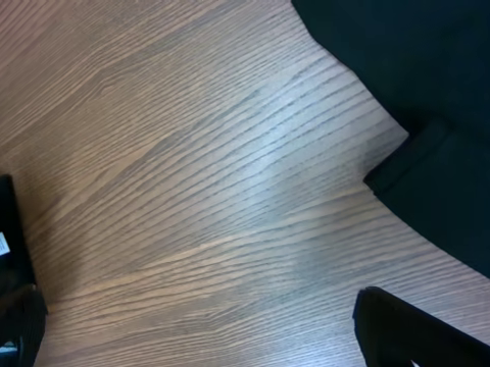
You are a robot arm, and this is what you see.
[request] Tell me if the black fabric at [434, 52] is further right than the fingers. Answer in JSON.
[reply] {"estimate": true}
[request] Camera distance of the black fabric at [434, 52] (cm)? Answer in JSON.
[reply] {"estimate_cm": 25.3}
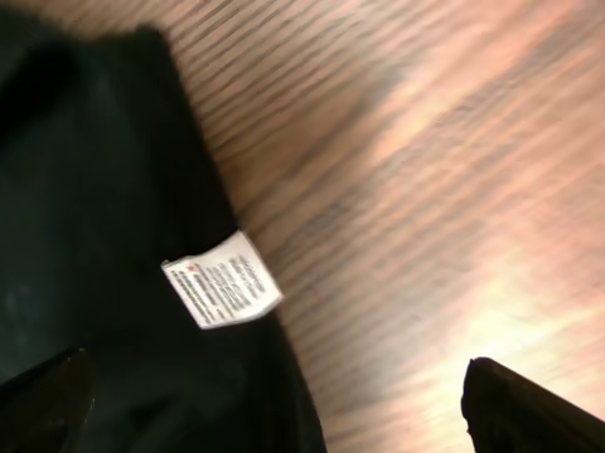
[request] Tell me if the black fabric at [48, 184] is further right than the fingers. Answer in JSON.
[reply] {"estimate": false}
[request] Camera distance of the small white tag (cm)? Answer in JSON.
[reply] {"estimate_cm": 12.0}
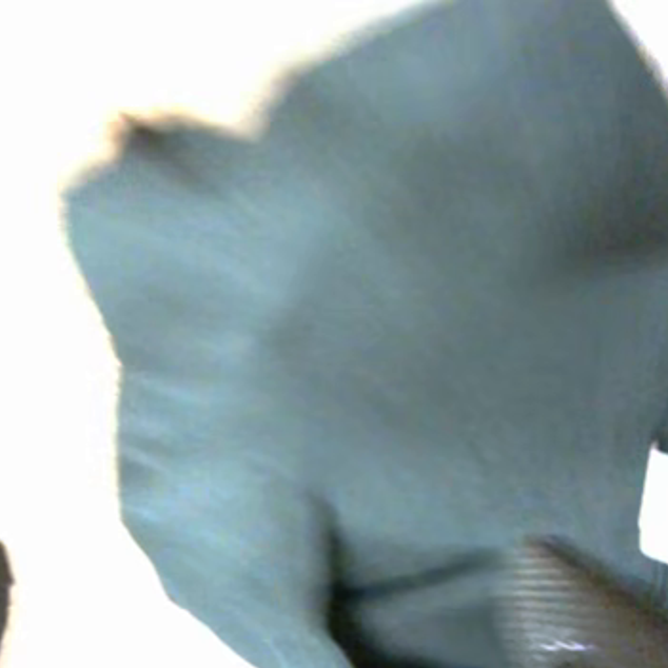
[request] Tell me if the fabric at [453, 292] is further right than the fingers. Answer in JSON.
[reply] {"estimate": true}
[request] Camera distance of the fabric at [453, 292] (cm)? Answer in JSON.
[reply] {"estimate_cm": 19.3}
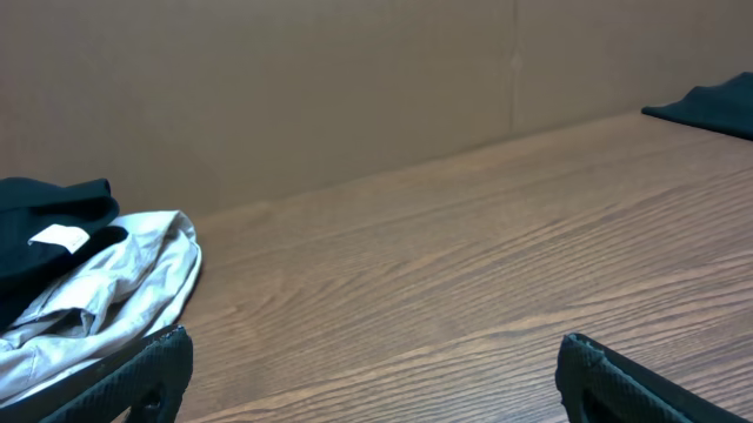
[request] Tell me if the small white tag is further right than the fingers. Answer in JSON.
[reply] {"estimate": false}
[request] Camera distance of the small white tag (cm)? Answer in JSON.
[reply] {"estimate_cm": 32.7}
